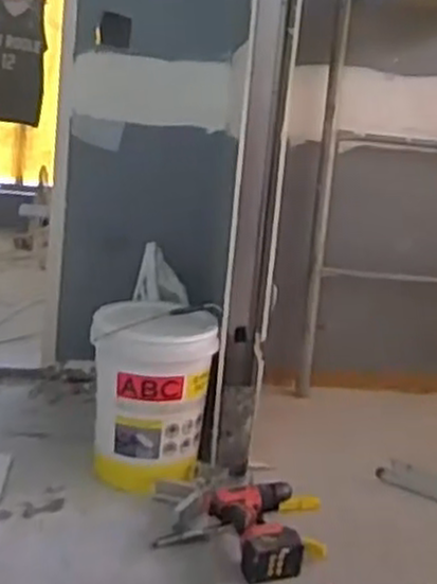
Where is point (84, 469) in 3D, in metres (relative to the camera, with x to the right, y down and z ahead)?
(-0.318, 0.415, 1.914)

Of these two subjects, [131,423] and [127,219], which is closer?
[131,423]

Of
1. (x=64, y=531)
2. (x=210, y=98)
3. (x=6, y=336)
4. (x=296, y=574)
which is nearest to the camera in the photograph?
(x=296, y=574)

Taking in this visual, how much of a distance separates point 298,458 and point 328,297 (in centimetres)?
53.1

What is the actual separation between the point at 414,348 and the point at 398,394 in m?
0.16

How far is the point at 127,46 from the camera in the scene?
2.21 meters

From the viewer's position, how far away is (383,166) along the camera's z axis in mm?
2243

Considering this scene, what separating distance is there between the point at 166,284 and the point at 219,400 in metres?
0.40

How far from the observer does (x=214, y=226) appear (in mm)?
2291

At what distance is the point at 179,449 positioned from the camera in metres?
1.85

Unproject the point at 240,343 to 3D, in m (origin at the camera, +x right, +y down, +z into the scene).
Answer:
(0.057, 0.131, 2.011)

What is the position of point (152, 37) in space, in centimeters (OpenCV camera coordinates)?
(-19.2, -73.7, 220.2)

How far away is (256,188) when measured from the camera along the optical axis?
1.85 metres

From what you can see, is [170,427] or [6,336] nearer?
[170,427]

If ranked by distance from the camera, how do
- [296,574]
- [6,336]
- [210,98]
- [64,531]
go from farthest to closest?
[6,336]
[210,98]
[64,531]
[296,574]

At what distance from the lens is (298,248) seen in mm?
2270

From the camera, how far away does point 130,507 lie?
180.0 cm

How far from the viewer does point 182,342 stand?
180.8 centimetres

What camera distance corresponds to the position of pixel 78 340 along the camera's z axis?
93.82 inches

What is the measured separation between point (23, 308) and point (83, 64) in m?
1.00

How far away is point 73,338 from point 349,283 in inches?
33.23

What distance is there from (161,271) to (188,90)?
0.55m

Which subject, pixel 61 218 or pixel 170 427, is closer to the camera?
pixel 170 427
